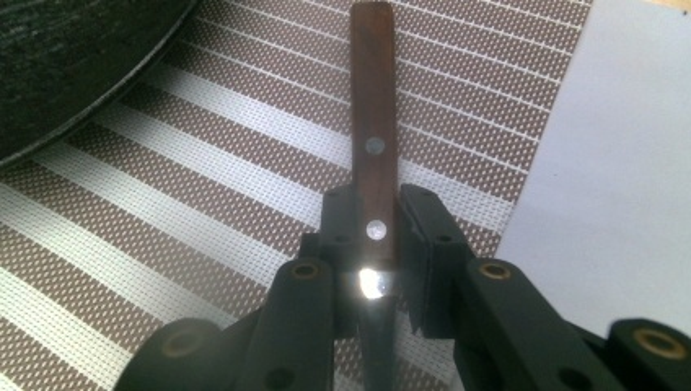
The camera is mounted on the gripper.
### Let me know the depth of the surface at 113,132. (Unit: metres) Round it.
I'd estimate 0.13 metres.

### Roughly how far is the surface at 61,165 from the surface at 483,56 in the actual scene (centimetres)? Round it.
Roughly 16 centimetres.

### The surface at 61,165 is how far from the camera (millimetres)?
Roughly 126 millimetres.

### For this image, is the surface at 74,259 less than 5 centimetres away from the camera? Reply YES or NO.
NO.

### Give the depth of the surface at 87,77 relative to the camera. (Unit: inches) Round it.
5 inches from the camera.

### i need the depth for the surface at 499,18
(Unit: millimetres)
Its depth is about 133 millimetres.

